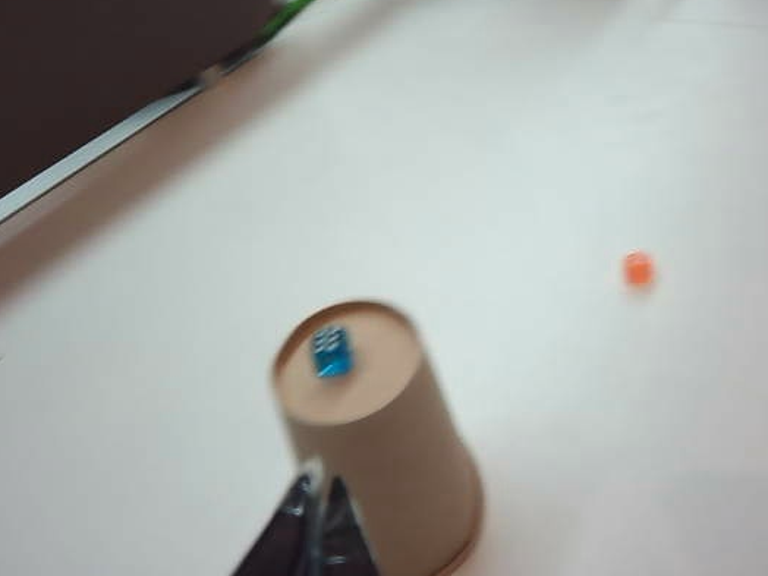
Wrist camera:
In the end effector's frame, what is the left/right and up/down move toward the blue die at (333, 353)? left: 1cm and down: 6cm
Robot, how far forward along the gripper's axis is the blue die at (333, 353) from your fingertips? 11cm
